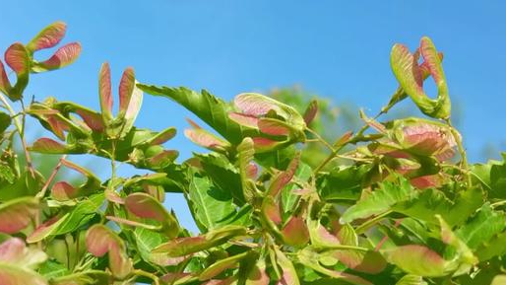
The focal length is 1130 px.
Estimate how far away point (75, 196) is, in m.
0.479
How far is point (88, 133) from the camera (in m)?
0.487
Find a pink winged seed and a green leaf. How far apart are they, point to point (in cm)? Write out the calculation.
Pink winged seed: at (63, 56), depth ≈ 49.9 cm
Green leaf: at (202, 108), depth ≈ 49.9 cm
Gap across the image ≈ 6.6 cm
Depth gap = 49.9 - 49.9 = 0.0 cm
Distance = sqrt(gap across the image^2 + depth gap^2) = sqrt(6.6^2 + 0.0^2) = 6.6 cm
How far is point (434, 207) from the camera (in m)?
0.414
